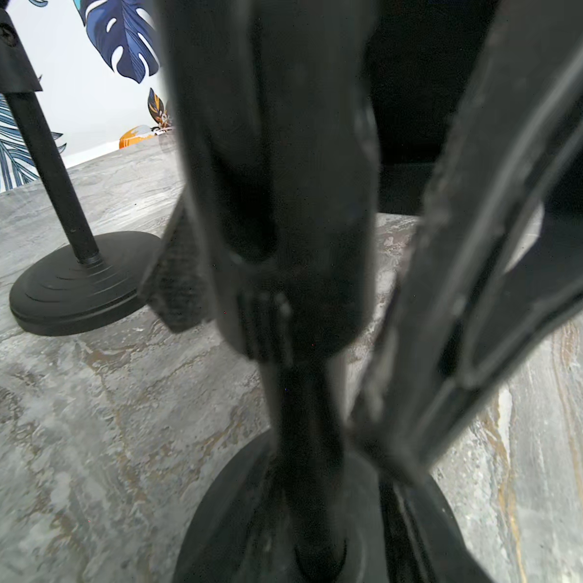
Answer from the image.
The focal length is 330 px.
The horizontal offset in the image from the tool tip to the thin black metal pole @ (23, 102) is 19 centimetres to the left.
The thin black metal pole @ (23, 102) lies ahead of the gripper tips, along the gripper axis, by 17 centimetres.
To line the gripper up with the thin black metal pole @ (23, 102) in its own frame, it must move 9 centimetres up.
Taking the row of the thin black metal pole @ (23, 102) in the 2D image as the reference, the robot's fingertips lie below it.
